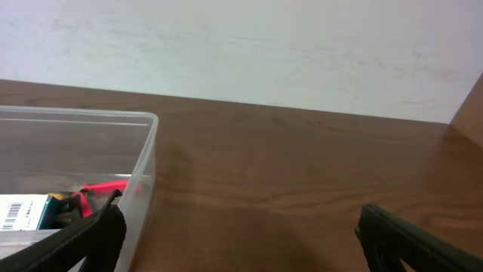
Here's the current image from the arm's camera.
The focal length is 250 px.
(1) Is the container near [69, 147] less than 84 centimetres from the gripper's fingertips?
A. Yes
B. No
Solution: A. Yes
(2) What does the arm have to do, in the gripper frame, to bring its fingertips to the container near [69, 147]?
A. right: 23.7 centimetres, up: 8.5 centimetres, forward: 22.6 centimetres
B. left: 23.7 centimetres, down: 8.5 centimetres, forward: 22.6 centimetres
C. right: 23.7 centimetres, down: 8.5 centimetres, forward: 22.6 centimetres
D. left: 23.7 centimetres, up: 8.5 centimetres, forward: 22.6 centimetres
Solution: B. left: 23.7 centimetres, down: 8.5 centimetres, forward: 22.6 centimetres
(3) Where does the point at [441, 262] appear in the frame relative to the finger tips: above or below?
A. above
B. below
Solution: B. below
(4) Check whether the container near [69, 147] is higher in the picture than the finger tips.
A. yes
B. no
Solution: A. yes
